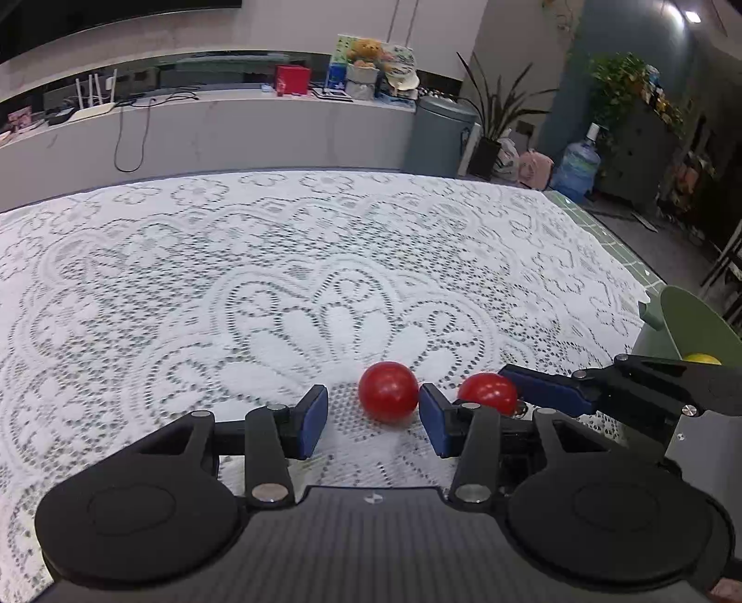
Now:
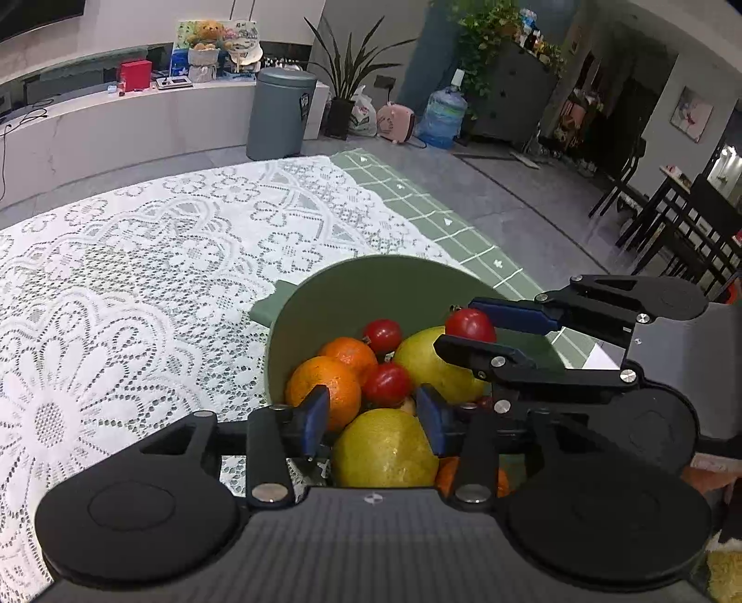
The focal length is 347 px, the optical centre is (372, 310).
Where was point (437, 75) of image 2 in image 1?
[573, 127]
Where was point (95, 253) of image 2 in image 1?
[365, 227]
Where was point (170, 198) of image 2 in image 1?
[426, 196]
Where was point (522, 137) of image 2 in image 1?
[644, 199]
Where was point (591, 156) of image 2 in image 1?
[701, 224]
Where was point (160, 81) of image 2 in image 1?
[318, 91]
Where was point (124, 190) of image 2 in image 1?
[367, 174]
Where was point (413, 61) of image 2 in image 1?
[552, 111]
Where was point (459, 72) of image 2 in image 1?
[594, 126]
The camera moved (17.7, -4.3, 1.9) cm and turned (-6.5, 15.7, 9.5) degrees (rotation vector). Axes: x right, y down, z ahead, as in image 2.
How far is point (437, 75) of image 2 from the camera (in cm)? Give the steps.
Match in image 1: (573, 127)
Lens distortion: too large to triangulate
Estimated depth: about 207.5 cm
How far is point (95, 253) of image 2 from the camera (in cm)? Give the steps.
Match in image 1: (365, 227)
Lens distortion: too large to triangulate
Estimated depth: about 26.4 cm
